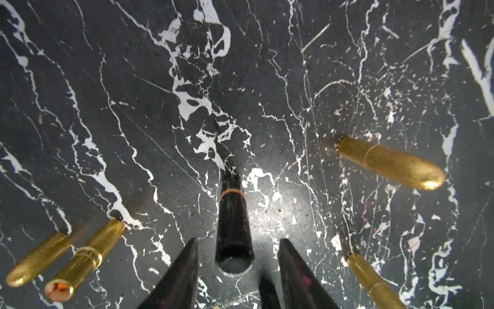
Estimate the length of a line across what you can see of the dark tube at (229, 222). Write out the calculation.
Physical size ≈ 1.9 cm
Endpoints: (218, 221), (249, 224)
Size in pixels = √((249 − 218)² + (224 − 221)²) = 31 px
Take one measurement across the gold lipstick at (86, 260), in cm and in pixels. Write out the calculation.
Physical size ≈ 1.8 cm
Endpoints: (76, 251), (95, 269)
Size in pixels = √((95 − 76)² + (269 − 251)²) = 26 px
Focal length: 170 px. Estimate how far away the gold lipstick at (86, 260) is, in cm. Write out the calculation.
Depth = focal length × physical size / size in pixels = 170 × 1.8 / 26 = 11.8 cm
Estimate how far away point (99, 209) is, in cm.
15.9
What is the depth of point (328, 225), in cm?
18.0
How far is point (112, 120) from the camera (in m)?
0.141
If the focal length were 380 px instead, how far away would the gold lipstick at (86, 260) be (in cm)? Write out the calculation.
Depth = focal length × physical size / size in pixels = 380 × 1.8 / 26 = 26.3 cm
